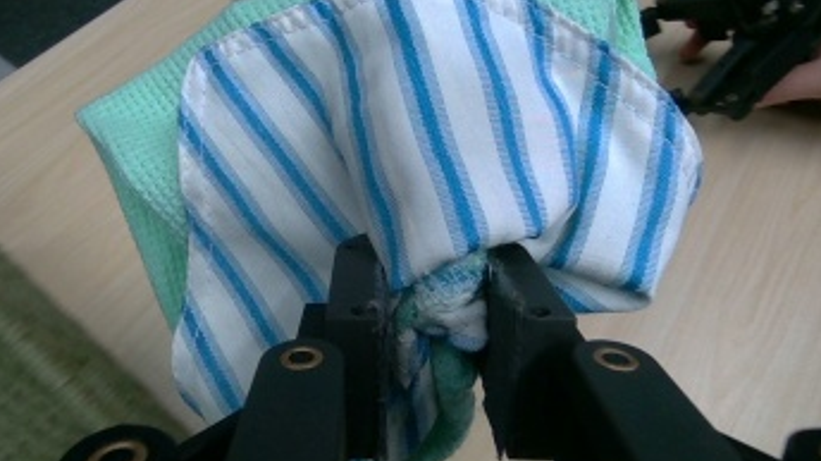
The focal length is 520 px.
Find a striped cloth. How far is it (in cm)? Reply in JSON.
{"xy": [418, 115], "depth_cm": 8.8}
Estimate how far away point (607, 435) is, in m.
0.059
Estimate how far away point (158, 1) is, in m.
0.444
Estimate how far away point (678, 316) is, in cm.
31.3
